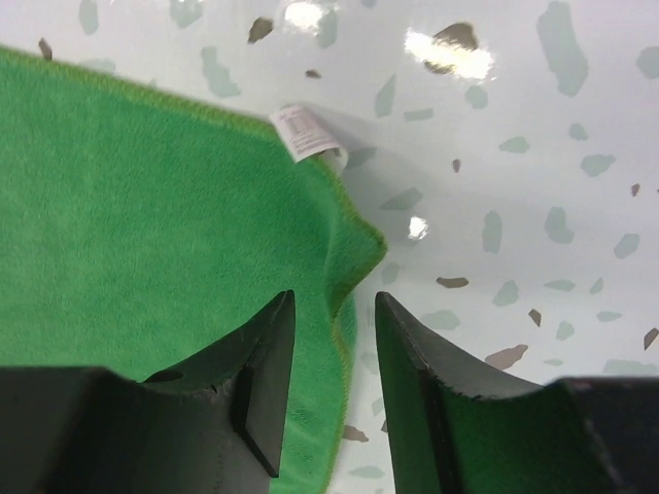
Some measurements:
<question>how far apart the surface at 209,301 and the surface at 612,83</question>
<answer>roughly 18.7 cm</answer>
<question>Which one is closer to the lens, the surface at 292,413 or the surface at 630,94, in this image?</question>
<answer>the surface at 630,94</answer>
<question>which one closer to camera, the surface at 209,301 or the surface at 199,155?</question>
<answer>the surface at 199,155</answer>
